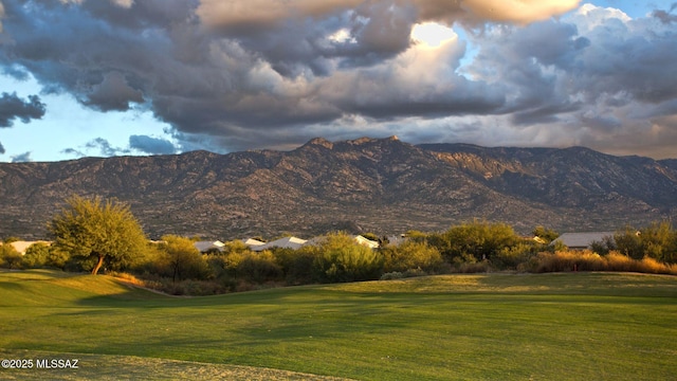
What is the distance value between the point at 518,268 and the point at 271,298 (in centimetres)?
2077

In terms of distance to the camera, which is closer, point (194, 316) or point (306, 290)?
point (194, 316)

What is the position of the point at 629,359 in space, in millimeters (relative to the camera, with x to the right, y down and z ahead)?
(6053, 3504, 11867)

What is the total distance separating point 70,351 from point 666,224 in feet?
162

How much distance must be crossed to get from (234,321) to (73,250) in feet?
125

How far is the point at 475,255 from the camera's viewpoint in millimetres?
62156

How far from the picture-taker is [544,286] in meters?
32.2

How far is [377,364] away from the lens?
1160 centimetres

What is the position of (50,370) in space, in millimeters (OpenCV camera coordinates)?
(-5565, 3482, 11031)

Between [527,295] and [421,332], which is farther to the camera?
[527,295]

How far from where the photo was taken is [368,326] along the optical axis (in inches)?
665

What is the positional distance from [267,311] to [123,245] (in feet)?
117

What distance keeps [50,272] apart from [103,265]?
8390 millimetres

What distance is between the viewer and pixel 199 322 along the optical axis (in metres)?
19.4

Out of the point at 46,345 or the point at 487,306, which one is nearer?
the point at 46,345

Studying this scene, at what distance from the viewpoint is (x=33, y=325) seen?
60.6ft

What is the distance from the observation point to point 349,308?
73.7ft

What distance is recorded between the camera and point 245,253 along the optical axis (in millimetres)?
75312

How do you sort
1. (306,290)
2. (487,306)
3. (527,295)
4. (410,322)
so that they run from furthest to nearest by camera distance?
1. (306,290)
2. (527,295)
3. (487,306)
4. (410,322)

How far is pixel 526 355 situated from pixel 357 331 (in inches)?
195

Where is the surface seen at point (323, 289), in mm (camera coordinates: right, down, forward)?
(-996, 6421, 37094)

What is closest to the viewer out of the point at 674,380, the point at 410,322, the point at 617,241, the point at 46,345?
the point at 674,380

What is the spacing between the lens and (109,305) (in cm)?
3206
